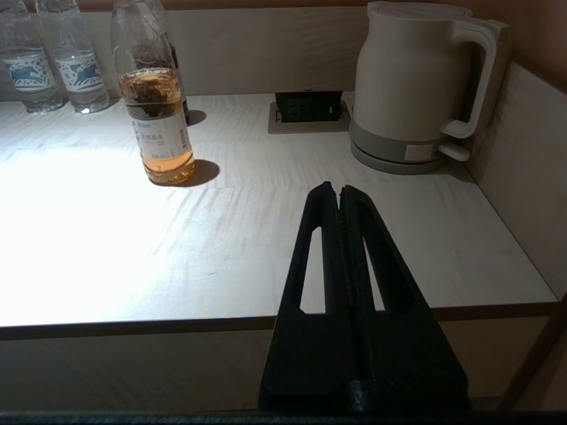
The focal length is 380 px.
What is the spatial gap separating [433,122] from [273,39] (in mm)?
367

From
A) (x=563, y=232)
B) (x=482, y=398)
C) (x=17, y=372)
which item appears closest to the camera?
(x=563, y=232)

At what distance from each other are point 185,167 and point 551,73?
1.361 ft

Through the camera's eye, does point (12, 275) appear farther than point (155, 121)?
No

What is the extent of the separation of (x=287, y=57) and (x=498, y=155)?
43.2 centimetres

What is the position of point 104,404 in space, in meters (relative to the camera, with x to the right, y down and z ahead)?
(-0.179, 0.194, 0.399)

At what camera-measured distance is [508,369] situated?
369 mm

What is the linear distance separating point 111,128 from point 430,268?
1.793 feet

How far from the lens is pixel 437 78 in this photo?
1.368 ft

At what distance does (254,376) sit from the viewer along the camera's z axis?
0.371 meters

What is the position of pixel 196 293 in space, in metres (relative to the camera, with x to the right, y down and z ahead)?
(-0.078, 0.073, 0.355)

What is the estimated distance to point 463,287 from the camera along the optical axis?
338mm

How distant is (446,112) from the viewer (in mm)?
440

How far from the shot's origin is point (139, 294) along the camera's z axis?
0.358 meters

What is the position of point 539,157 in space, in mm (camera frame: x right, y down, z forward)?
(240, -51, 341)

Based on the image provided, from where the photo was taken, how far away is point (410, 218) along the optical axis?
0.422 metres

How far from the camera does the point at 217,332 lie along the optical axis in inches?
13.15

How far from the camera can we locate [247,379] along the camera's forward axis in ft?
1.230

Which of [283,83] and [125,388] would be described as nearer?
[125,388]

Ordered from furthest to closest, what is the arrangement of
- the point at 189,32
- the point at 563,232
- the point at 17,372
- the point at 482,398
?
1. the point at 189,32
2. the point at 482,398
3. the point at 17,372
4. the point at 563,232

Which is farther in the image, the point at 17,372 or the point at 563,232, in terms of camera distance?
the point at 17,372

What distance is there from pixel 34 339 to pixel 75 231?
131 mm

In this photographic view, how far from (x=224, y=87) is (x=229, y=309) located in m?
0.518
